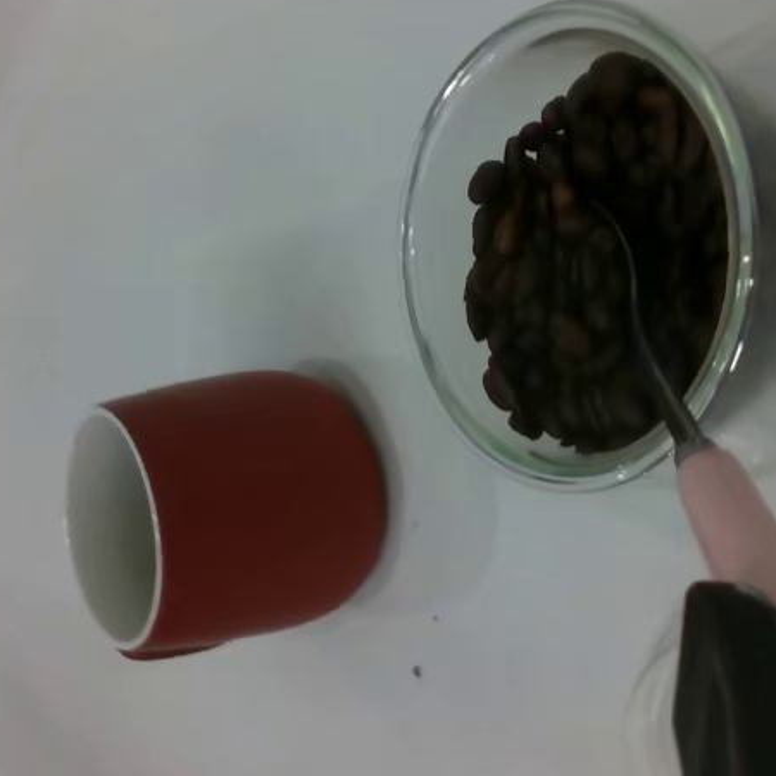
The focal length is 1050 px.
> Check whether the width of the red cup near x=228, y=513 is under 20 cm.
yep
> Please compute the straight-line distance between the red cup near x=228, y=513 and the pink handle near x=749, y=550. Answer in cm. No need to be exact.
Roughly 21 cm.
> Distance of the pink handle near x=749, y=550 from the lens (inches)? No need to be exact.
It's roughly 5 in from the lens.
